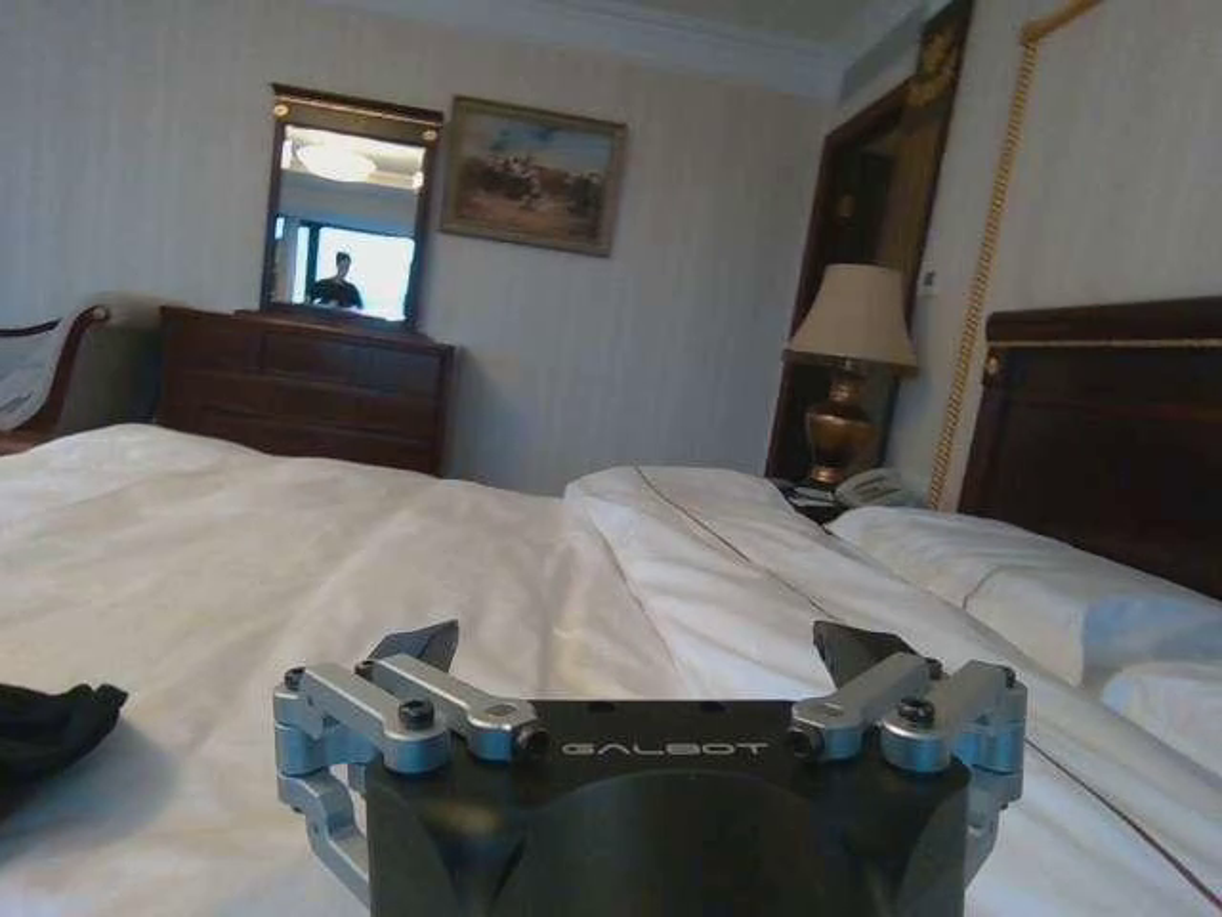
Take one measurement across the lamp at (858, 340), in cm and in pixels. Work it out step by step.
Actual size ≈ 59.6 cm
Edges: (809, 440), (894, 269)
Size in the image = √((894 − 809)² + (440 − 269)²) = 191 px
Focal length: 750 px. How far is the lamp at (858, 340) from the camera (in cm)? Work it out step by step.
Depth = focal length × actual size / size in the image = 750 × 59.6 / 191 = 234.0 cm
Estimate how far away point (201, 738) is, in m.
0.550
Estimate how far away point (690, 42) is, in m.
3.457
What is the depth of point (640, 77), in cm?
345.7
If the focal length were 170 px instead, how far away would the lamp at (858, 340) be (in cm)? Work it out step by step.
Depth = focal length × actual size / size in the image = 170 × 59.6 / 191 = 53.0 cm
